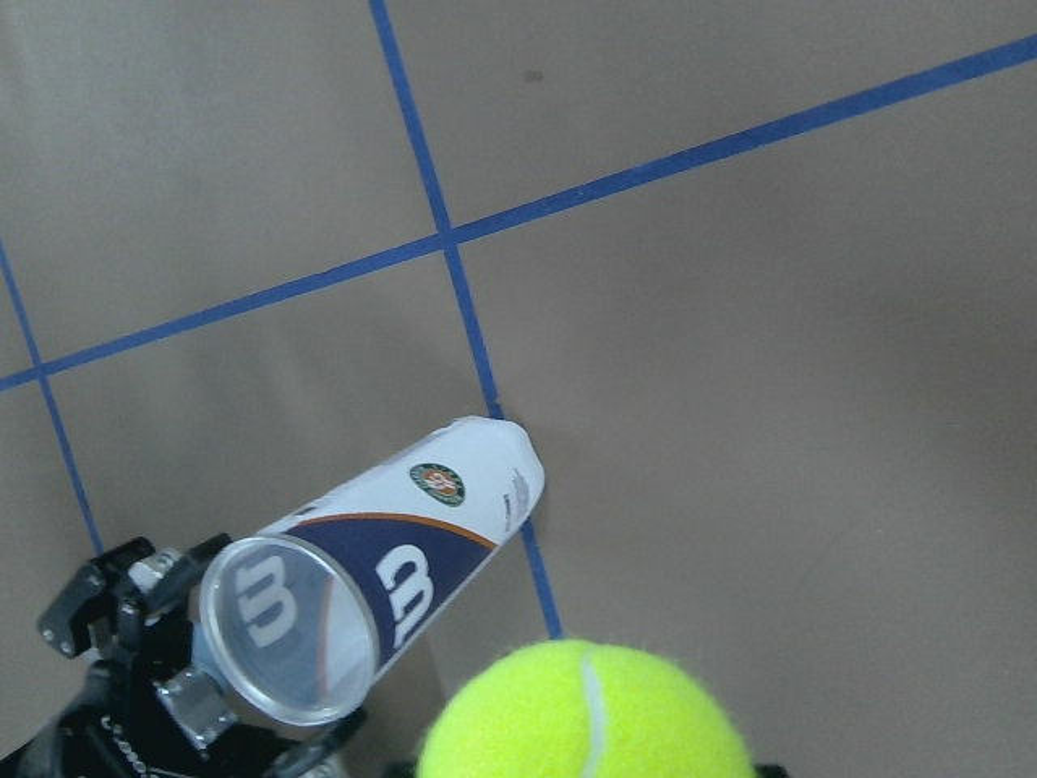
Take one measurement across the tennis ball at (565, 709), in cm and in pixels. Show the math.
True span ≈ 5.5 cm
Edges: (446, 709), (720, 709)
Apparent span = 720 - 446 = 274 px
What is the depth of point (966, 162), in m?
0.346
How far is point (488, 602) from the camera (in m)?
0.494
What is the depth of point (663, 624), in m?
0.449
